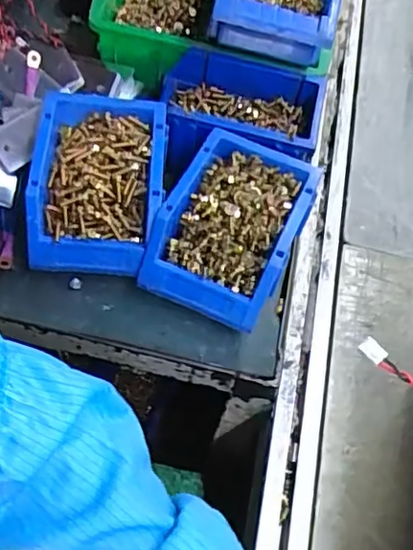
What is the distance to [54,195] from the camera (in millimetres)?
499

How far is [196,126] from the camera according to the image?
1.757 ft

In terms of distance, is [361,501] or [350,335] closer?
[361,501]

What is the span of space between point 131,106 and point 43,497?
0.343m

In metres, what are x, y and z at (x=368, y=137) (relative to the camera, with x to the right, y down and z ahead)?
(0.190, -0.159, 0.705)

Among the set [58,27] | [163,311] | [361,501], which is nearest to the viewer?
[361,501]

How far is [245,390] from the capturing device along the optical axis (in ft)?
1.623

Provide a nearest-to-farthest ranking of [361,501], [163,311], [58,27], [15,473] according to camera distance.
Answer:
[15,473]
[361,501]
[163,311]
[58,27]

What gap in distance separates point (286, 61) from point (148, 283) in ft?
0.867

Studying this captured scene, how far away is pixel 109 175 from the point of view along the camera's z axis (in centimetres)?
50.1

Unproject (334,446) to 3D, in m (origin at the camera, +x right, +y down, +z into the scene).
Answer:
(0.105, 0.141, 0.475)

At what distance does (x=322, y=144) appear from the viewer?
668 millimetres

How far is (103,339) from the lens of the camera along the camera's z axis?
0.485 metres

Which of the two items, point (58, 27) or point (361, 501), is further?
point (58, 27)

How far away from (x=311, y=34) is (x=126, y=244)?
0.843ft

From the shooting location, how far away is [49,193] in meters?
0.499

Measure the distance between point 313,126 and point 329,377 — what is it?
243 millimetres

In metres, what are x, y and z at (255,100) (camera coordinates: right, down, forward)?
(0.048, -0.171, 0.599)

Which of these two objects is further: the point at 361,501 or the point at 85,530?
the point at 361,501

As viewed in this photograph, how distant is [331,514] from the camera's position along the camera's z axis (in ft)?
1.460

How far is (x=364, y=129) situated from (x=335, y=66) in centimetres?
8.5

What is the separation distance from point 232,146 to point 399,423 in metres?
0.279

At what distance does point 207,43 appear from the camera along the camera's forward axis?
1.959ft
